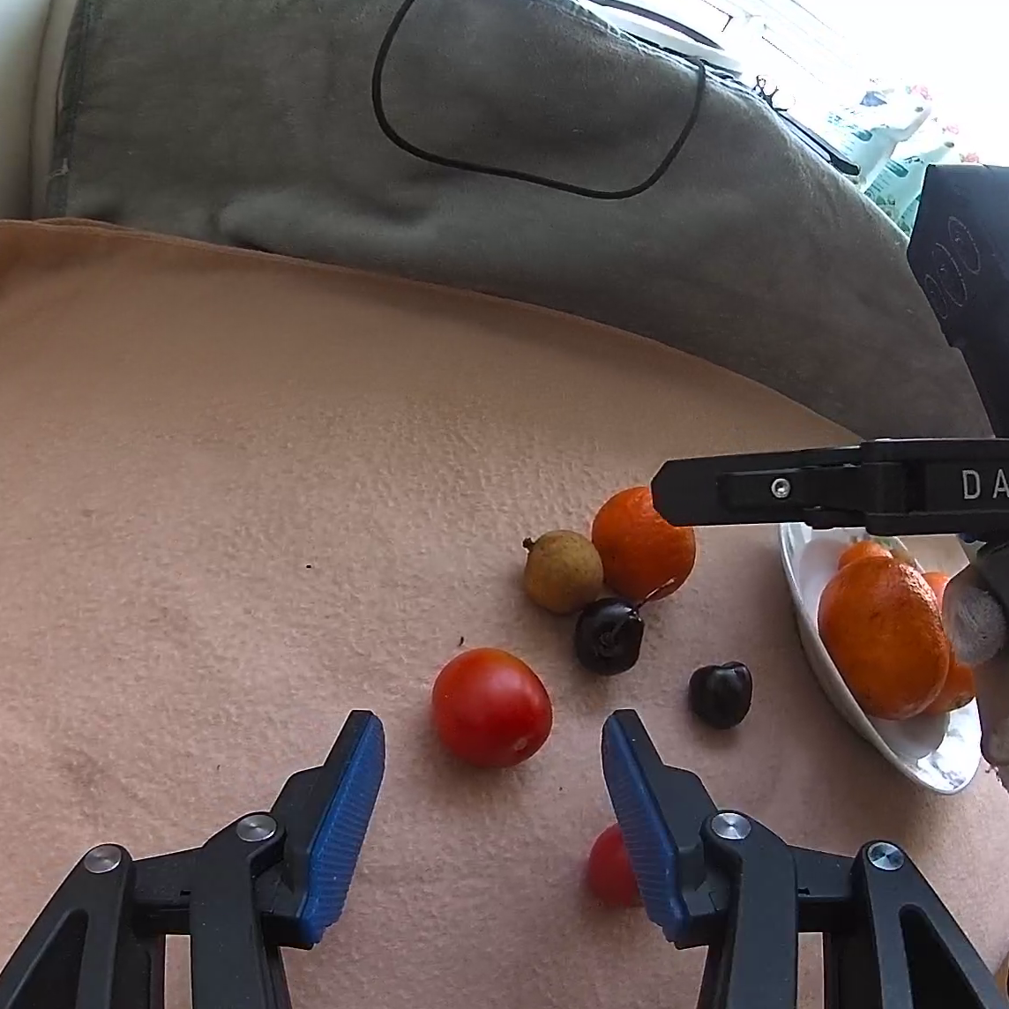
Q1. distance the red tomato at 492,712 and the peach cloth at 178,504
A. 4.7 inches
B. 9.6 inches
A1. A

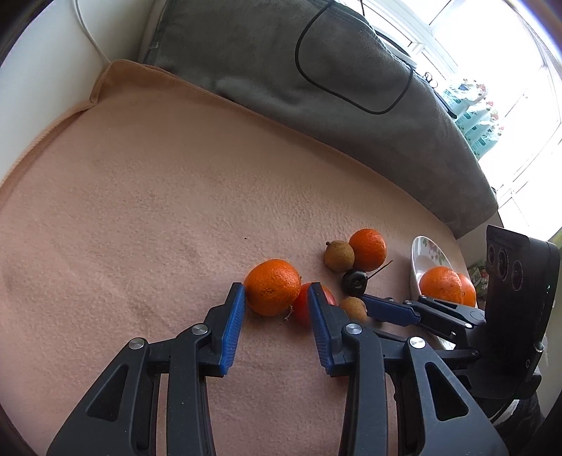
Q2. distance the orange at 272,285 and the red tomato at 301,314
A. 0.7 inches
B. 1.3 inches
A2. B

